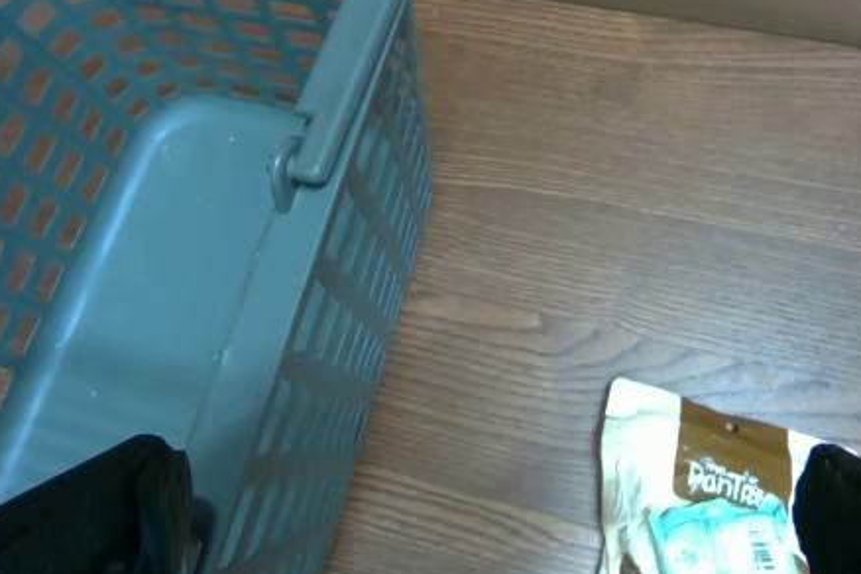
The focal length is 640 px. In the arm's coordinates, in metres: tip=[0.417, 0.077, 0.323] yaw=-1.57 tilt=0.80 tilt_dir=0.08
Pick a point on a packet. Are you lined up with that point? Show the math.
Packet: at (700, 464)
Spot straight below the gripper: (517, 476)
Error right in the image ≈ 0.108 m
Error up in the image ≈ 0.008 m
Image right, in the arm's axes = (cos(yaw), sin(yaw)) = (cos(-1.57), sin(-1.57)) = (0.001, -1.000)
Image up, in the arm's axes = (-sin(yaw), cos(yaw)) = (1.000, 0.001)
Move = error right × image right + error up × image up = 0.108 × (0.001, -1.000) + 0.008 × (1.000, 0.001) = (0.008, -0.108) m
Target = tip + move = (0.417, 0.077) + (0.008, -0.108) = (0.425, -0.031) m
Distance to move = √(0.008² + (-0.108)²) = 0.108 m
Lined up (within 0.02 m)? 0.108 ≥ 0.02, so no
